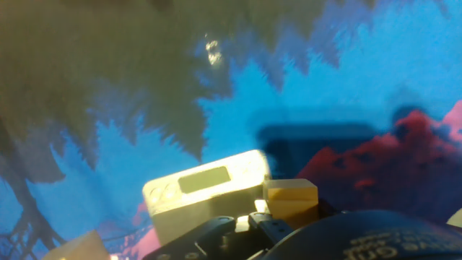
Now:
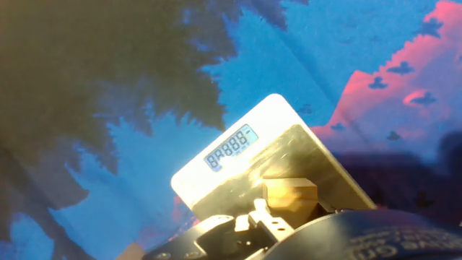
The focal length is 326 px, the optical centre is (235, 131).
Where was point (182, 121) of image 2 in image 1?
[165, 141]
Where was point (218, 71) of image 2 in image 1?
[211, 107]
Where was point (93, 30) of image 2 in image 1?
[107, 33]
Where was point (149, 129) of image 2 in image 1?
[134, 138]
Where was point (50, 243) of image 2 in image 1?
[19, 208]
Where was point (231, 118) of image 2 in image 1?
[210, 152]
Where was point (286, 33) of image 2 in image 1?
[281, 94]
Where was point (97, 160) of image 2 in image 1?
[79, 151]
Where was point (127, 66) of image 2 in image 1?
[129, 76]
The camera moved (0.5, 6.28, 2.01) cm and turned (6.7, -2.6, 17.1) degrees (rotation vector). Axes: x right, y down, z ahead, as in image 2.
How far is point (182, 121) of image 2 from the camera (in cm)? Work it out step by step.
In image 1: (165, 141)
Lens distortion: small
Without the rotation = (165, 141) rotated by (-6.7, 2.6, -17.1) degrees = (191, 197)
Shift in y = 197 - 121 = 76 px
Pixels from centre = 197 - 131 = 66 px
Depth = (focal length * move down - pixels from centre * move ahead) / shift = (326 * 6.28 - 66 * 2.01) / 76 = (2047.28 - 132.66) / 76 = 1914.62 / 76 = 25.2 cm
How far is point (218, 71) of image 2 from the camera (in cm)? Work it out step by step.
In image 1: (211, 107)
Lens distortion: small
Without the rotation = (211, 107) rotated by (-6.7, 2.6, -17.1) degrees = (225, 151)
Shift in y = 151 - 71 = 80 px
Pixels from centre = 151 - 131 = 20 px
Depth = (focal length * move down - pixels from centre * move ahead) / shift = (326 * 6.28 - 20 * 2.01) / 80 = (2047.28 - 40.2) / 80 = 2007.08 / 80 = 25.1 cm
